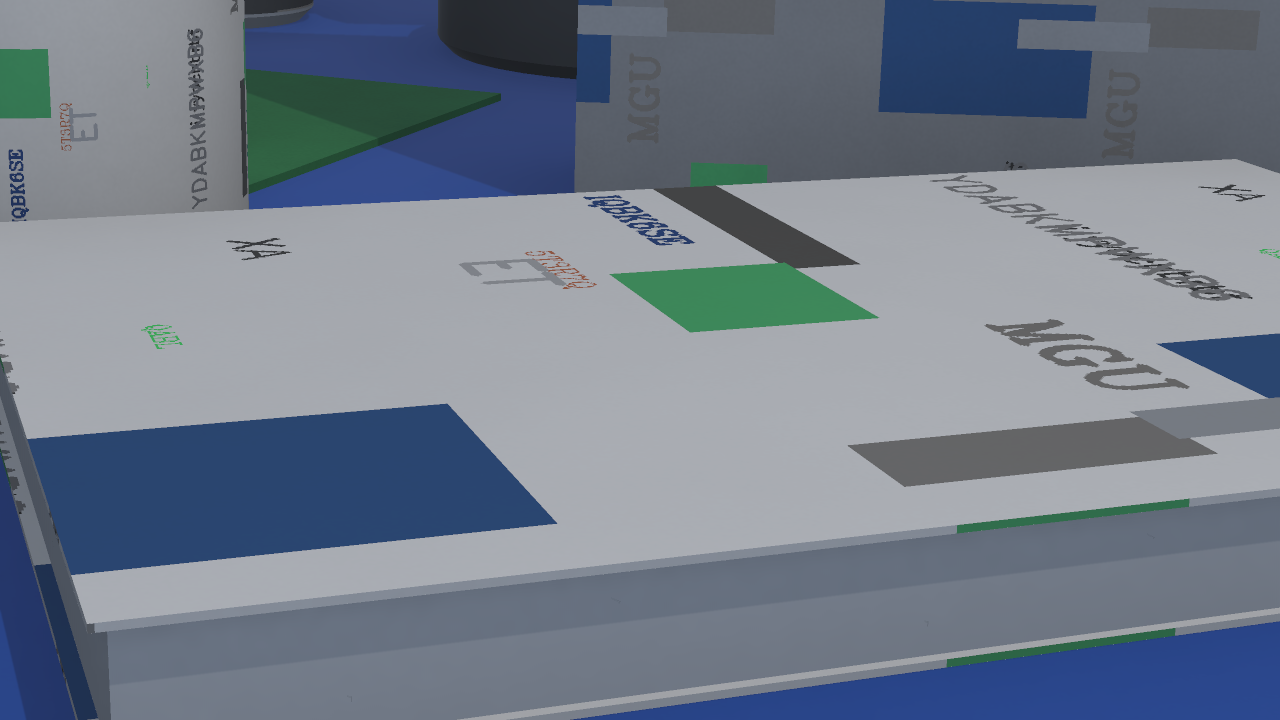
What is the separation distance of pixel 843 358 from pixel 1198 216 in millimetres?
119

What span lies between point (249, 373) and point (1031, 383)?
10.3 centimetres

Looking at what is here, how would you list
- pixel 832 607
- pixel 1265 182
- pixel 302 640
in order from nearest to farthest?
pixel 302 640
pixel 832 607
pixel 1265 182

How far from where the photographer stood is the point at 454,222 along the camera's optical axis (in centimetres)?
36.8

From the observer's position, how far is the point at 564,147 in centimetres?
52.0

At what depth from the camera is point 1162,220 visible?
1.266ft

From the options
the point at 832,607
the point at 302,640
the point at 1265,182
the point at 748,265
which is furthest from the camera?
the point at 1265,182

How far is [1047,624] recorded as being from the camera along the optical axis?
0.248 metres

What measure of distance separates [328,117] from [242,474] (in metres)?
0.301

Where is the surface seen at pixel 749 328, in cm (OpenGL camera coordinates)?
(1.6, 0.4, -31.1)

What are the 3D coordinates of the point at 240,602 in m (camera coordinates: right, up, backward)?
(-0.039, -0.024, -0.212)

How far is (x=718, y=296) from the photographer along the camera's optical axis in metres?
0.327

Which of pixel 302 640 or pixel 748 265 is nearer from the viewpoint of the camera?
pixel 302 640

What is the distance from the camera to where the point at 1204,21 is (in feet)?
1.435

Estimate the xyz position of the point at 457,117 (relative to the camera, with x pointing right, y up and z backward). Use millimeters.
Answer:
(-46, 61, -553)

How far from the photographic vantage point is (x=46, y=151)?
1.185 ft

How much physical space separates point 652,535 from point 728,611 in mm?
11

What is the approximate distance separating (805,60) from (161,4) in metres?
0.136

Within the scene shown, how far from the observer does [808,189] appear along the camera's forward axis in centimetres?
40.2

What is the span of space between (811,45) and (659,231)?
0.297 feet

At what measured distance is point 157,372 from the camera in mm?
283

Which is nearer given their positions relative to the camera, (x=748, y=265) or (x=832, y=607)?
(x=832, y=607)
